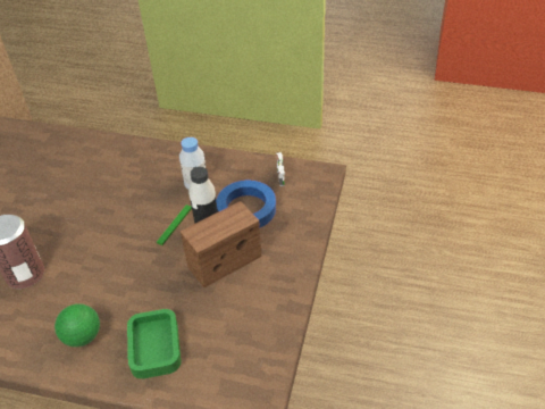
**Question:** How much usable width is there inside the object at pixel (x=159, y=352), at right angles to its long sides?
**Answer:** 6 cm

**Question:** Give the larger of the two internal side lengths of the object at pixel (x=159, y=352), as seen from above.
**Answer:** 9 cm

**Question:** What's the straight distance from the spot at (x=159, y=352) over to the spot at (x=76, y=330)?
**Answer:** 13 cm

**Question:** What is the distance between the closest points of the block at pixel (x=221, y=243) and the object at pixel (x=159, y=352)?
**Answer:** 8 cm

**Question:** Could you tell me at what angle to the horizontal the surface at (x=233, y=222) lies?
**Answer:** 0°

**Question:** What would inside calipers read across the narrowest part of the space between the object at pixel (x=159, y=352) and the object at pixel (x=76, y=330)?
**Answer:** 4 cm

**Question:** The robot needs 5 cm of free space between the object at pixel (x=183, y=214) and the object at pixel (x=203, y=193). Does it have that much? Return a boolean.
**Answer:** False

